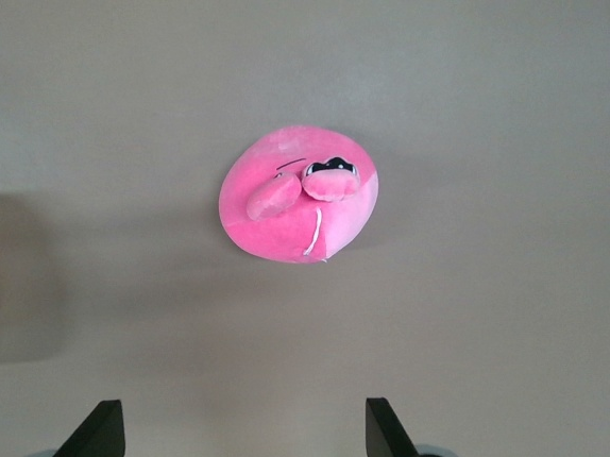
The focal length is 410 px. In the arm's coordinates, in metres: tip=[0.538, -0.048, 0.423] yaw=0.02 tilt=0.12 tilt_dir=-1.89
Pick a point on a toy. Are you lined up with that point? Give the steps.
Toy: at (299, 193)
Going straight down, the gripper lands at: (271, 246)
Error right in the picture: about 0.030 m
Error up in the picture: about 0.062 m
Picture right, in the arm's axes = (cos(yaw), sin(yaw)) = (cos(0.02), sin(0.02)) = (1.000, 0.020)
Picture up, in the arm's axes = (-sin(yaw), cos(yaw)) = (-0.020, 1.000)
Move = error right * picture right + error up * picture up = 0.030 * (1.000, 0.020) + 0.062 * (-0.020, 1.000) = (0.029, 0.063) m
Goal = tip + move = (0.538, -0.048) + (0.029, 0.063) = (0.567, 0.015) m
Length of the move = sqrt(0.029^2 + 0.063^2) = 0.069 m
Lined up (within 0.02 m)? 0.069 >= 0.02, so no
